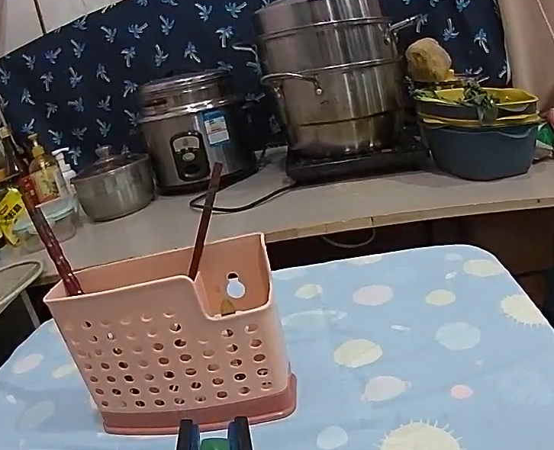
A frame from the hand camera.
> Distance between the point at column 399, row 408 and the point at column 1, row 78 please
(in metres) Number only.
1.413
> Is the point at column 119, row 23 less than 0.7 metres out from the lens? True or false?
false
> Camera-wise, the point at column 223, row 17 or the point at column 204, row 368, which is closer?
point at column 204, row 368
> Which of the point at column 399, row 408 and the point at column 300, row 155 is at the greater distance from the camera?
point at column 300, row 155
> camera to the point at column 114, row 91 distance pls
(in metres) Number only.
1.251
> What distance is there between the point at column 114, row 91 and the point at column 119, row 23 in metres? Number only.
0.202
